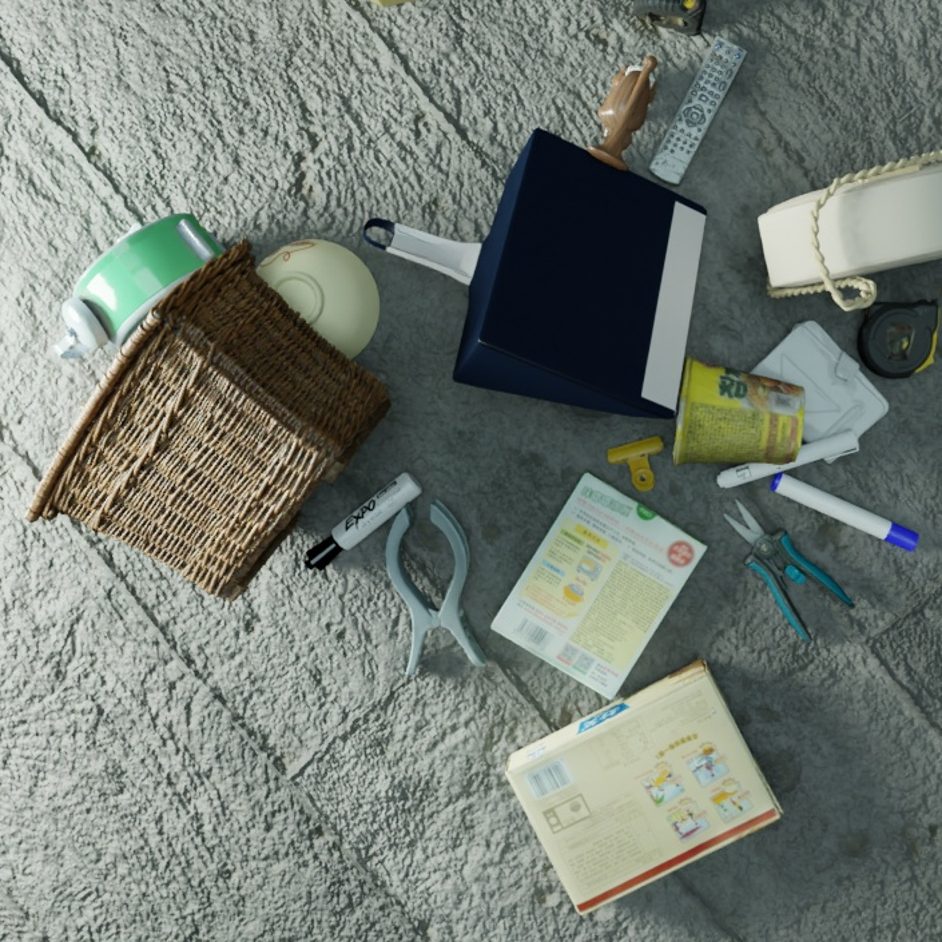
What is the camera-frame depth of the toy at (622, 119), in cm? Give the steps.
Edges: (650, 54), (609, 165)
True size parallel to the image plane ≈ 10.4 cm
Size in the image = sqrt((650 - 609)^2 + (165 - 54)^2) = 118 px
Focal length ≈ 1230 px
Distance from the camera = focal length * true size / size in the image = 1230 * 10.4 / 118 = 108.4 cm
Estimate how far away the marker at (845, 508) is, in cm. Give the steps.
Edges: (772, 479), (917, 544)
True size parallel to the image plane ≈ 14.6 cm
Size in the image = sqrt((917 - 772)^2 + (544 - 479)^2) = 159 px
Distance from the camera = focal length * true size / size in the image = 1230 * 14.6 / 159 = 112.9 cm
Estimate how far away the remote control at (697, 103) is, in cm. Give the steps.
Edges: (731, 43), (662, 180)
True size parallel to the image plane ≈ 13.8 cm
Size in the image = sqrt((731 - 662)^2 + (180 - 43)^2) = 153 px
Distance from the camera = focal length * true size / size in the image = 1230 * 13.8 / 153 = 110.9 cm
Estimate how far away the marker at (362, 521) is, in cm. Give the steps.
Edges: (306, 567), (415, 480)
True size parallel to the image plane ≈ 12.8 cm
Size in the image = sqrt((415 - 306)^2 + (567 - 480)^2) = 139 px
Distance from the camera = focal length * true size / size in the image = 1230 * 12.8 / 139 = 113.3 cm
